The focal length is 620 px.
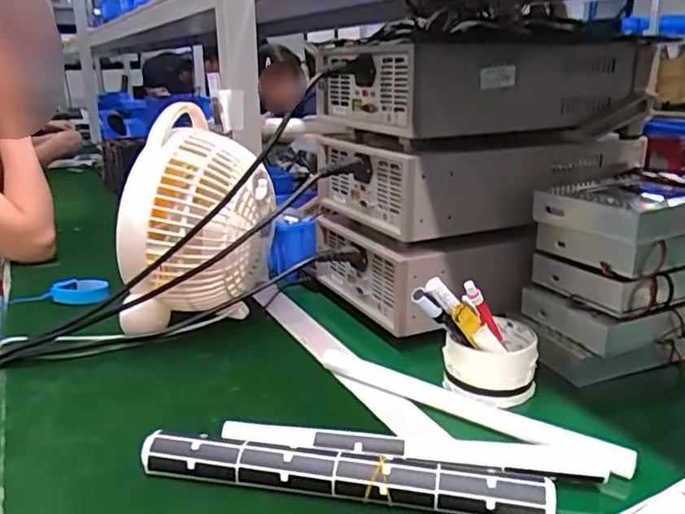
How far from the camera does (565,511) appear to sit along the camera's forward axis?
18.40 inches

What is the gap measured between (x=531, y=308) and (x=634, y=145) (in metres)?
0.26

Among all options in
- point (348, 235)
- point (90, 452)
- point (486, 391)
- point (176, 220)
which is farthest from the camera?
point (348, 235)

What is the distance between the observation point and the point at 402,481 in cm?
43.9

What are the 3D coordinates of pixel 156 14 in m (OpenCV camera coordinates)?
(-0.410, -0.535, 1.360)

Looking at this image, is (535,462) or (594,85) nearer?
(535,462)

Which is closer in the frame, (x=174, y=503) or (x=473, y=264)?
(x=174, y=503)

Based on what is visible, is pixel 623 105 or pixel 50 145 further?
pixel 50 145

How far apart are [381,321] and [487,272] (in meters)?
0.13

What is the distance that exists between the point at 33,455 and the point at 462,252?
17.98 inches

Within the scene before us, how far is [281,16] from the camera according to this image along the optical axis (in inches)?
60.60

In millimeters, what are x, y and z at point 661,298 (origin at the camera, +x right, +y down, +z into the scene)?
(312, 41, 606)

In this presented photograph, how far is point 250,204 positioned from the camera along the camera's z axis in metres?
0.70

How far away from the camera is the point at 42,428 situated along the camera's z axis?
0.54 m

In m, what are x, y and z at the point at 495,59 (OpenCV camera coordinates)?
(0.155, -0.201, 0.629)

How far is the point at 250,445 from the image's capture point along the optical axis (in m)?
0.47

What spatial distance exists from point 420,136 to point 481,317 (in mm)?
189

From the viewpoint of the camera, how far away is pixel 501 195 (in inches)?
27.09

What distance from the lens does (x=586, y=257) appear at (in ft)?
2.06

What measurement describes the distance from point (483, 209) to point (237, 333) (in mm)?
326

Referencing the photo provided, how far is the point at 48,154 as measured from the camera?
1.99 m

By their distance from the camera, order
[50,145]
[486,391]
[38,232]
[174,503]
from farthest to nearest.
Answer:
[50,145] > [38,232] > [486,391] > [174,503]

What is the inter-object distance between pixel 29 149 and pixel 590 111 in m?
0.88
